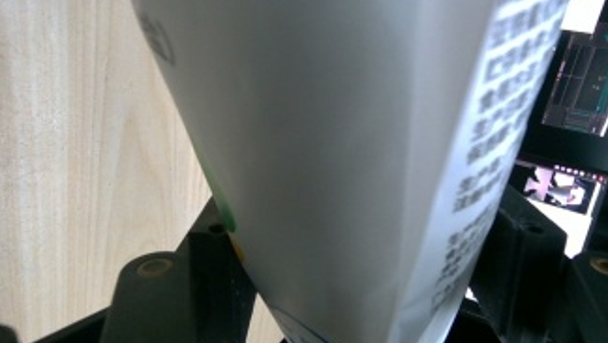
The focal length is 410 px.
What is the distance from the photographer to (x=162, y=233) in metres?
0.25

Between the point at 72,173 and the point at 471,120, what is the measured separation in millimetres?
182

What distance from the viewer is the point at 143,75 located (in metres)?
0.20

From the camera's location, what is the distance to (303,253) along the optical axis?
0.213ft

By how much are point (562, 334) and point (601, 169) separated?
1.33 meters

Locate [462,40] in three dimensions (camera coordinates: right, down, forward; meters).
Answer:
(0.017, -0.014, 0.042)

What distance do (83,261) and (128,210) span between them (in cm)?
3.2

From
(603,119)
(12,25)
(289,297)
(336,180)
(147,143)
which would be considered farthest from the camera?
(603,119)

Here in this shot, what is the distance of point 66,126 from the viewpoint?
0.17 meters

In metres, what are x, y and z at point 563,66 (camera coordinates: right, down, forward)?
(0.711, -0.287, 1.077)

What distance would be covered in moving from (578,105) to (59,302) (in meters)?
1.28

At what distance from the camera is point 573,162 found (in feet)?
3.76

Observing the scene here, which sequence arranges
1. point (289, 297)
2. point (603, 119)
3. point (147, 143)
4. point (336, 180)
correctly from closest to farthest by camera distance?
point (336, 180), point (289, 297), point (147, 143), point (603, 119)

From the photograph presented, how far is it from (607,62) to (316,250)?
4.275 ft

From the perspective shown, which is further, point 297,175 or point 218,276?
point 218,276

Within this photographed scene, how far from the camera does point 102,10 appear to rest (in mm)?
174

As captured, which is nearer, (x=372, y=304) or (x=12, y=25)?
(x=372, y=304)

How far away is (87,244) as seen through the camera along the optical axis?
7.90 inches

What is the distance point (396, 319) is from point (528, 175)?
130.2 cm

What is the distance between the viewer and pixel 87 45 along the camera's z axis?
0.17m

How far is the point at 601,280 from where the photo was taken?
0.06 metres

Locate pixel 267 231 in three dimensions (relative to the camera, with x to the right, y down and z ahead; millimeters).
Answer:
(-6, 10, 67)

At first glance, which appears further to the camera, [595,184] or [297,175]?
[595,184]
